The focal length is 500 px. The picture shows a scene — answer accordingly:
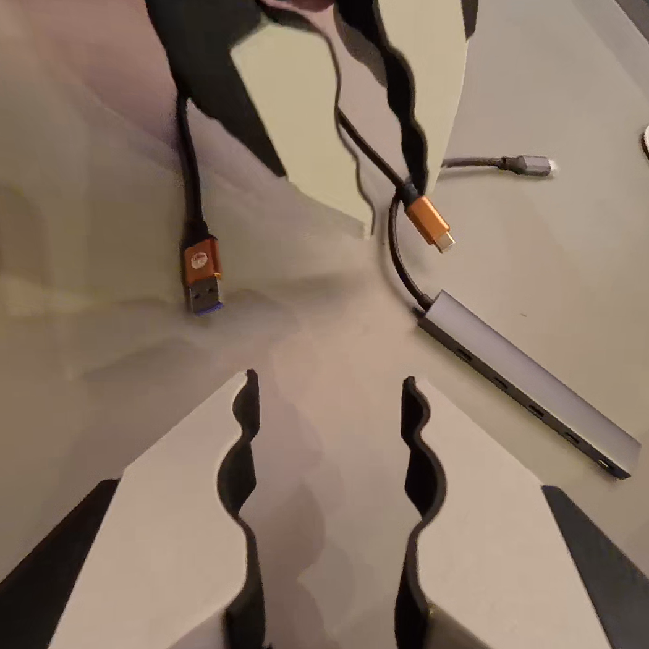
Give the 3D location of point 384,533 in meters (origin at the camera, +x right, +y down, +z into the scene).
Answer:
(0.023, 0.079, 0.173)

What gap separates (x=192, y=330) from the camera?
0.19 metres

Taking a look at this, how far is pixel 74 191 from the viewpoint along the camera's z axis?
21.1 centimetres

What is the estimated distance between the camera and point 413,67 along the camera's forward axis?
18.0cm

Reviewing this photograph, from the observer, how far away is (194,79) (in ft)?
0.50

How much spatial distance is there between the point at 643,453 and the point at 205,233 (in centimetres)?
22.9

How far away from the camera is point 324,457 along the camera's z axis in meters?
0.18

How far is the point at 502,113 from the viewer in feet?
1.15

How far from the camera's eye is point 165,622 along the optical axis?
0.06 m

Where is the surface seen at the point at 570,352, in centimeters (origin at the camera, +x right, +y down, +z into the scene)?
(12.7, 1.8, 25.7)

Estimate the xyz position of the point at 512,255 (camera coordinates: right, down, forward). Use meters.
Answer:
(0.101, -0.032, 0.281)

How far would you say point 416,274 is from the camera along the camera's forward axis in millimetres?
250

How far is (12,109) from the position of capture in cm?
22.2
